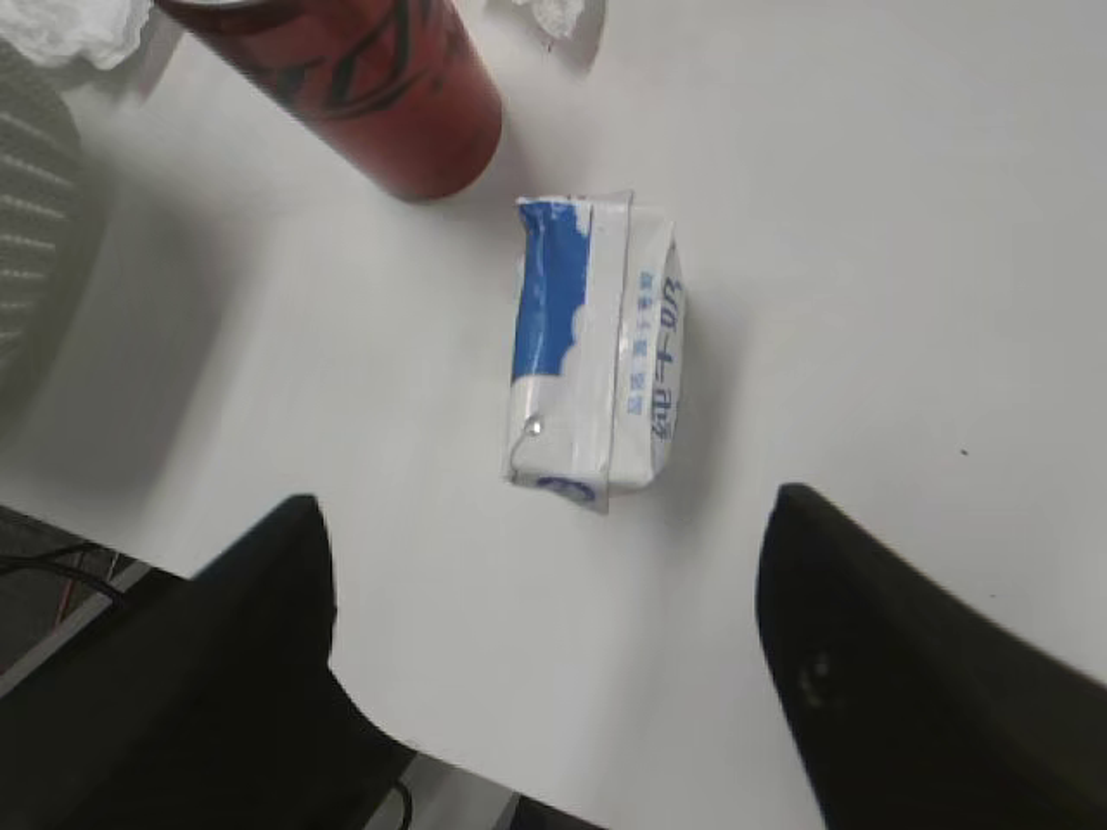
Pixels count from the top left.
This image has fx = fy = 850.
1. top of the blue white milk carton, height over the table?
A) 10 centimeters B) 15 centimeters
A
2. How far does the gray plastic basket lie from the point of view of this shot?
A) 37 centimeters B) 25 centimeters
B
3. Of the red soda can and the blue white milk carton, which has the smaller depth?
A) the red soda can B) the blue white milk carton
B
